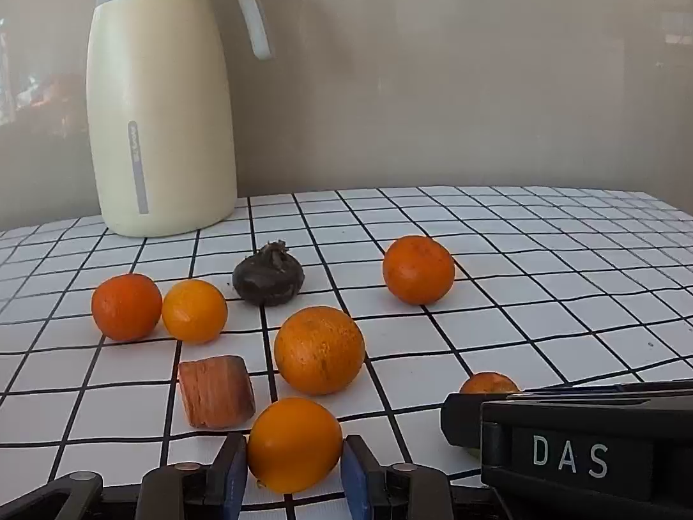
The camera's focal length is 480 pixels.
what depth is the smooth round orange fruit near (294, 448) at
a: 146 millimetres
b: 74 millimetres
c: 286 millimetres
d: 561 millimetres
a: 146 millimetres
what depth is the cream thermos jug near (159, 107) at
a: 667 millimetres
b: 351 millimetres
b: 351 millimetres
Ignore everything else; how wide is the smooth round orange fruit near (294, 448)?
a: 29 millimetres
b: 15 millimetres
a: 29 millimetres
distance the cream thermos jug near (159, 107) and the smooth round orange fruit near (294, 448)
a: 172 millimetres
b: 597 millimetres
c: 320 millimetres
c: 320 millimetres
